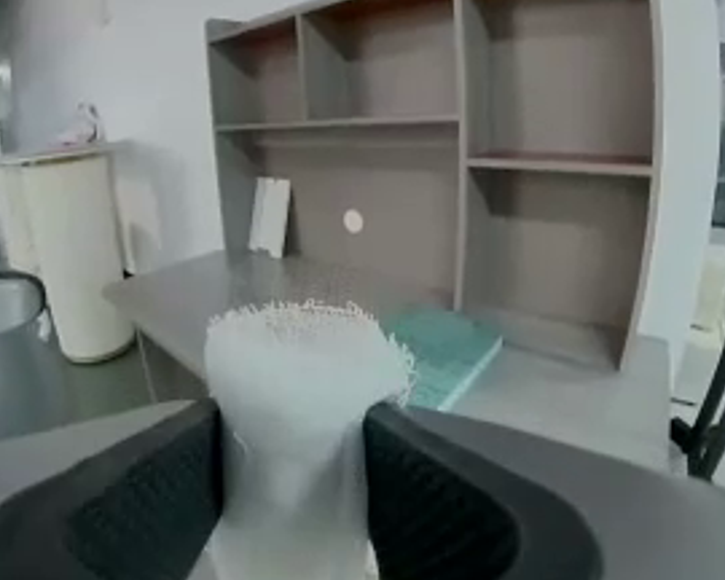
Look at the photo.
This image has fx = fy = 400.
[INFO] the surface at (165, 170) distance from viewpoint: 52.3 in.
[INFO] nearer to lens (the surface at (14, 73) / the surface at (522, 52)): The surface at (522, 52).
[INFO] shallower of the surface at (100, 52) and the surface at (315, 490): The surface at (315, 490).
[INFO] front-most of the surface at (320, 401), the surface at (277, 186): The surface at (320, 401).
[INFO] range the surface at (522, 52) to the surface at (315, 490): 27.1 in.
